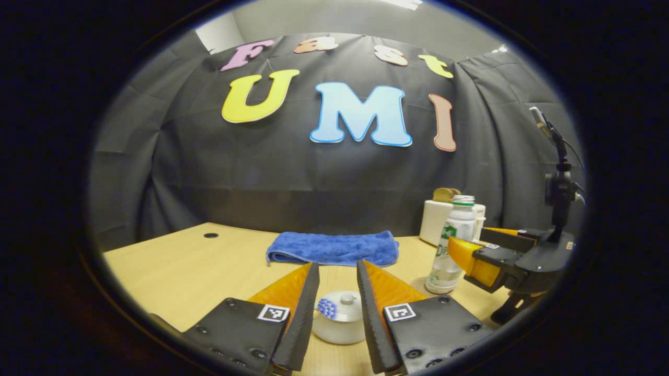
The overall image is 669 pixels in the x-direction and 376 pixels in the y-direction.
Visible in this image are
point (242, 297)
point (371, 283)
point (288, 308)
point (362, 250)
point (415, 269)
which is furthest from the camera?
point (362, 250)

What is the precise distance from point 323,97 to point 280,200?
51.9 cm

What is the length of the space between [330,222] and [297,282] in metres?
0.51

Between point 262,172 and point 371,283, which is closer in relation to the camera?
point 371,283

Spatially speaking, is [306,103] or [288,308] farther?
[306,103]

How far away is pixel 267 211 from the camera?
604mm

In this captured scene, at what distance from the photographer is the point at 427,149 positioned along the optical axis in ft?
1.98

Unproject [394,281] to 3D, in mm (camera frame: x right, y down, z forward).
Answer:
(45, 77, 100)

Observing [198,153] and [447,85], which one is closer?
[198,153]

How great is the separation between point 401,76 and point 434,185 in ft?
2.09

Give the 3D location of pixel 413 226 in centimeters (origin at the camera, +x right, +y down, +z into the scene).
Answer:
(32.7, 17.3, 61.6)

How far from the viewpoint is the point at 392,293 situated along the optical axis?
83 mm

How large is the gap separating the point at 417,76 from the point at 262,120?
32.49 inches

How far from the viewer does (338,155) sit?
60.3 centimetres

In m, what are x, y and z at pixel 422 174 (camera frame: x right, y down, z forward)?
(0.356, -0.072, 0.607)

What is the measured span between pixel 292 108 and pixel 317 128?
157 mm

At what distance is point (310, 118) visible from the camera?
60.3 cm

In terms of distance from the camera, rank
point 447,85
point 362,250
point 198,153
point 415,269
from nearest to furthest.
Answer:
point 415,269 < point 362,250 < point 198,153 < point 447,85

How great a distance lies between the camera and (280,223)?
608mm

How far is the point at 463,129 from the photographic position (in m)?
0.60

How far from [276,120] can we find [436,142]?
688 millimetres

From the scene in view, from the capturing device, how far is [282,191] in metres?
0.60

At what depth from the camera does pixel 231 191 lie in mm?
589
